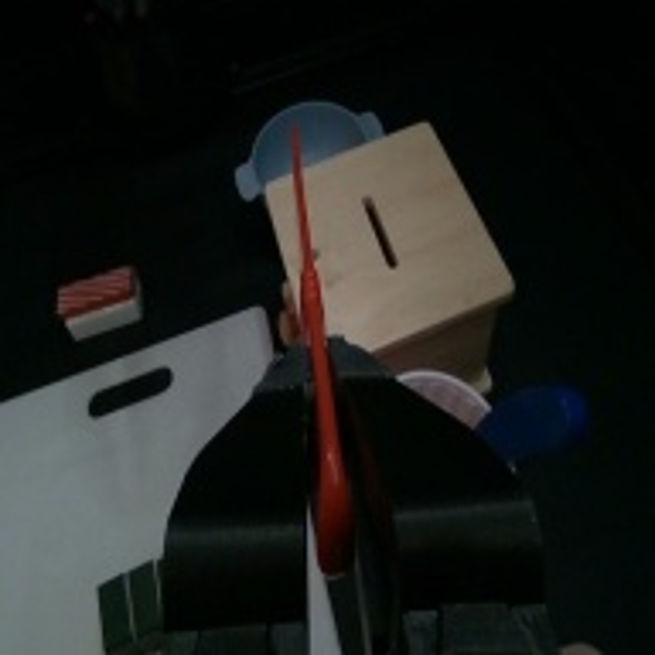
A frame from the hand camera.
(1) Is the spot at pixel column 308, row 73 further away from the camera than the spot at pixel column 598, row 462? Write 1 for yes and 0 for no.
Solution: 1
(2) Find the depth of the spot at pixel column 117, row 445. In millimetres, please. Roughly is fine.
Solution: 471 mm
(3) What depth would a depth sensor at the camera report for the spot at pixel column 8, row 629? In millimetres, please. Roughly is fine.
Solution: 404 mm
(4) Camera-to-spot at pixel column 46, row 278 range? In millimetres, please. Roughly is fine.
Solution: 567 mm
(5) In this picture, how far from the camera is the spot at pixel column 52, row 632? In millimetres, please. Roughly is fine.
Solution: 402 mm
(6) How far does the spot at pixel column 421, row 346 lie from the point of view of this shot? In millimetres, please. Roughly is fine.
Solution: 396 mm
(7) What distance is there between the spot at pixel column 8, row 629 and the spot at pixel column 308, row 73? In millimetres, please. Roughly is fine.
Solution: 561 mm
